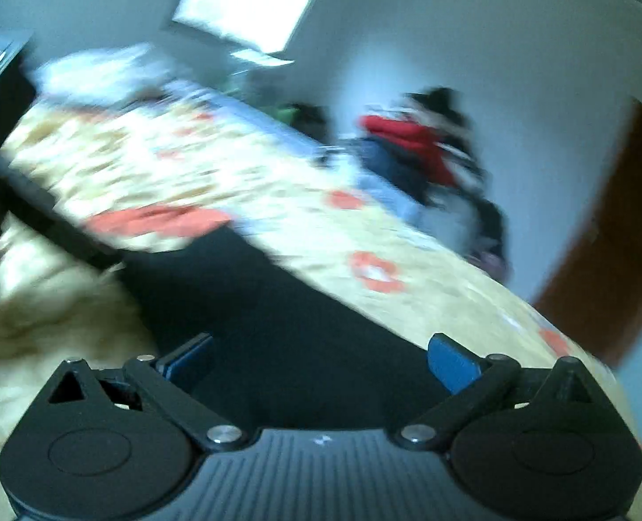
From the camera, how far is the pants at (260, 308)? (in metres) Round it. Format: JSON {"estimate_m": 0.28}
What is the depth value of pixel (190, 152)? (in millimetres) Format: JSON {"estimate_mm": 605}
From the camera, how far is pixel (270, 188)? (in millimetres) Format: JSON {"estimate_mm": 604}
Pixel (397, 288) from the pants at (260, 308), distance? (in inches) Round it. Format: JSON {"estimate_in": 10}
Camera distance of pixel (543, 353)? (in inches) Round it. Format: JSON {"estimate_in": 18}
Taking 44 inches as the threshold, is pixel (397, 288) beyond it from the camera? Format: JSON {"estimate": false}
